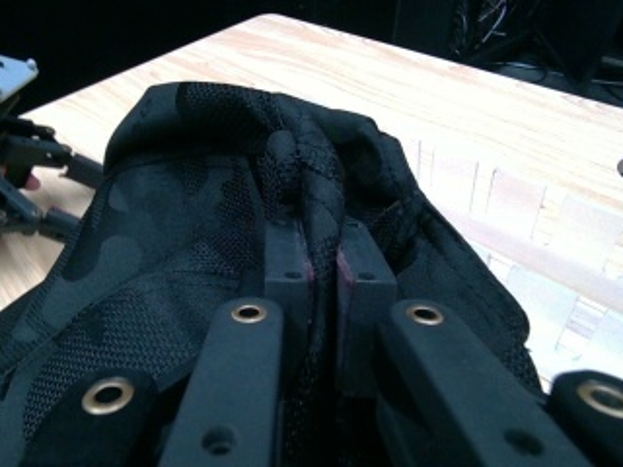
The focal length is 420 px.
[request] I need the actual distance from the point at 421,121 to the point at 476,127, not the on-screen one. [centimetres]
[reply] 5.1 cm
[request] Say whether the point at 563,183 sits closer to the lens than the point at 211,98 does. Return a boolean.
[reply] false
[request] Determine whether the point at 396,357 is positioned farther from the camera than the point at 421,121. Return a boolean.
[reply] false
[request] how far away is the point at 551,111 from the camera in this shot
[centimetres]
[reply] 43.0 cm
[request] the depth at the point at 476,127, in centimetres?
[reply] 41.8 cm
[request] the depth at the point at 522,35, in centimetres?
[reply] 194.0 cm
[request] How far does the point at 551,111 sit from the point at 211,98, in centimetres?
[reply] 41.5 cm
